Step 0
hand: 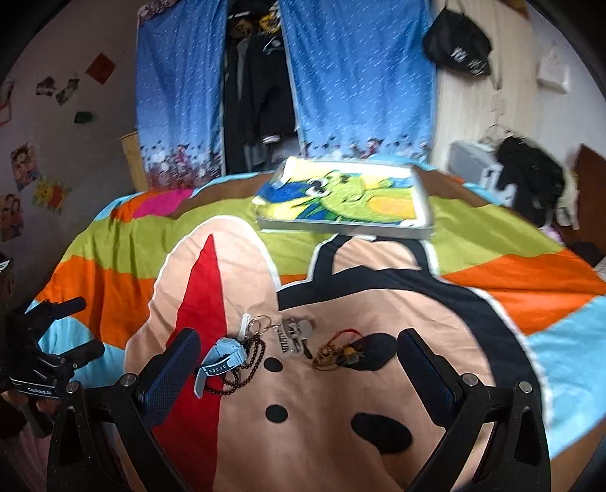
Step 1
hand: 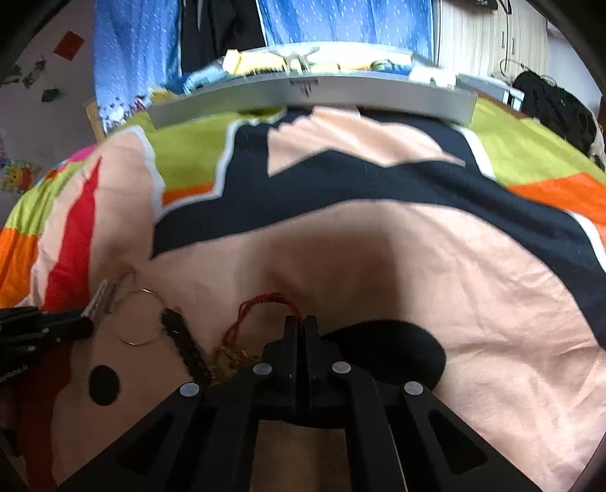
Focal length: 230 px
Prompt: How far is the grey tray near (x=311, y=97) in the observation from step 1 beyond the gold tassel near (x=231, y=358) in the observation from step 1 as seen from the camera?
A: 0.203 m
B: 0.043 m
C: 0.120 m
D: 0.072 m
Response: B

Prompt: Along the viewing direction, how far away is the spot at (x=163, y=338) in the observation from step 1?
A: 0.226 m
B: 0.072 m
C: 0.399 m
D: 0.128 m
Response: D

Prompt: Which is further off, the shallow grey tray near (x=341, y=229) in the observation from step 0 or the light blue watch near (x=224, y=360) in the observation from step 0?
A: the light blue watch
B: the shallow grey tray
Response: B

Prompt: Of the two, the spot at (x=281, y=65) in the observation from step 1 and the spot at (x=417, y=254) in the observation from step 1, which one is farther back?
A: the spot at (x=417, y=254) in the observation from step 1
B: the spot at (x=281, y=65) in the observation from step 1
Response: B

